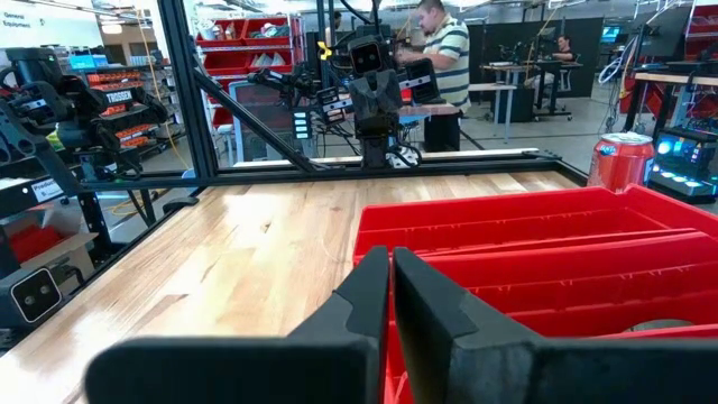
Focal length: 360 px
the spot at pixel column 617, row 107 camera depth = 414.1 cm
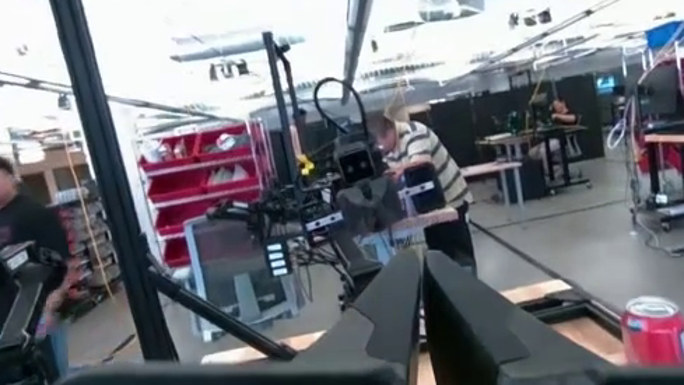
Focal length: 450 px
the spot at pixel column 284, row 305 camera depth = 255.4 cm
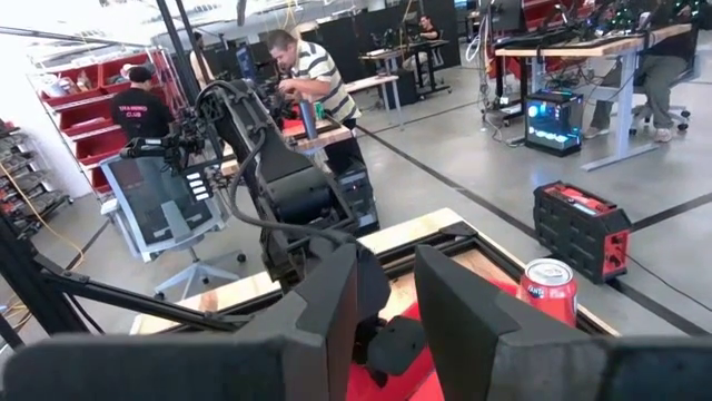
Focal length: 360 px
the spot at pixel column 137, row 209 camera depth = 215.0 cm
